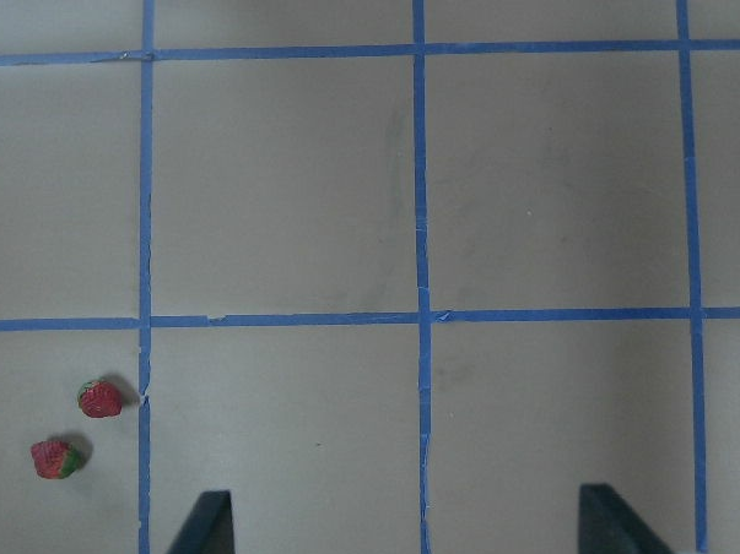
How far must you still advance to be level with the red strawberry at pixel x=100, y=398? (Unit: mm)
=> 299 millimetres.
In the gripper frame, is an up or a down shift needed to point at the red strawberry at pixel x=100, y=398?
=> Down.
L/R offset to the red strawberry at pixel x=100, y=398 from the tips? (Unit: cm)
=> Left 23 centimetres.
